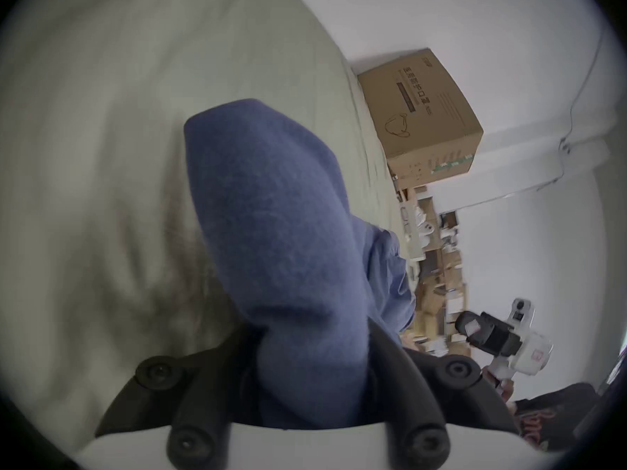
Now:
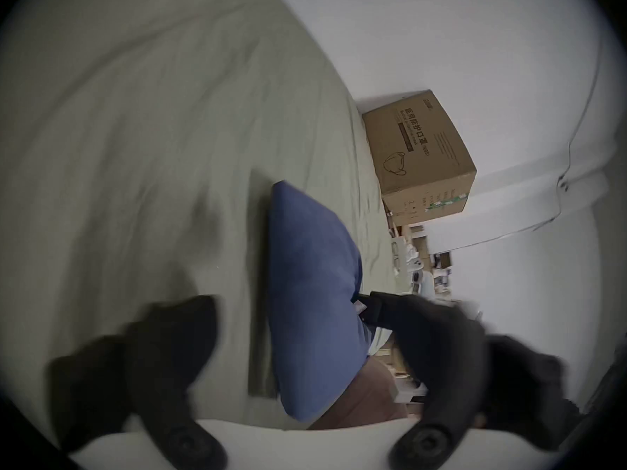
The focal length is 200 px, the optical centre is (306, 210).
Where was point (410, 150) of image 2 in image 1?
[412, 110]
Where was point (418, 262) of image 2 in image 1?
[428, 225]
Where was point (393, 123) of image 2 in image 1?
[391, 83]
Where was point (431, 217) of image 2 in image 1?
[436, 179]
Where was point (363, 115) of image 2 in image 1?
[358, 76]
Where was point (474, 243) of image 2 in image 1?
[478, 202]
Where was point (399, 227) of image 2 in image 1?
[405, 190]
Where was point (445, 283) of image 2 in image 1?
[453, 243]
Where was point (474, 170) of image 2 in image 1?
[480, 130]
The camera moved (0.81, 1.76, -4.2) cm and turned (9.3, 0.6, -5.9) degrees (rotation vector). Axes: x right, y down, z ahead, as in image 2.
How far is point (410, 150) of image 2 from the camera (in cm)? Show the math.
Match in image 1: (412, 110)
Lens distortion: too large to triangulate
Depth by eye ≈ 90.5 cm
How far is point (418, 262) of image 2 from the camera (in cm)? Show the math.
Match in image 1: (428, 225)
Lens distortion: too large to triangulate
Depth by eye ≈ 88.0 cm
